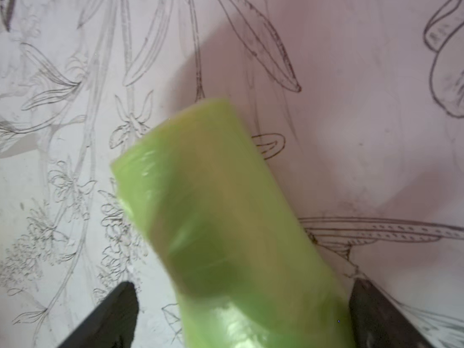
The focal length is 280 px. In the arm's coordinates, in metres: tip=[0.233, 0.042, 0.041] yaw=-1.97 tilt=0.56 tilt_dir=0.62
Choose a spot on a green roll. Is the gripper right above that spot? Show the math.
Green roll: pixel (230, 231)
Going straight down, the gripper lands at: (244, 298)
Gap right in the picture ~ -0.003 m
Gap up in the picture ~ 0.024 m
Picture right, in the arm's axes = (cos(yaw), sin(yaw)) = (cos(-1.97), sin(-1.97)) = (-0.389, -0.921)
Picture up, in the arm's axes = (-sin(yaw), cos(yaw)) = (0.921, -0.389)
Move = gap right * picture right + gap up * picture up = -0.003 * (-0.389, -0.921) + 0.024 * (0.921, -0.389) = (0.023, -0.007) m
Goal = tip + move = (0.233, 0.042) + (0.023, -0.007) = (0.256, 0.035) m
Length of the move = sqrt(0.023**2 + (-0.007)**2) = 0.024 m
Lined up (within 0.02 m)? 0.024 >= 0.02, so no
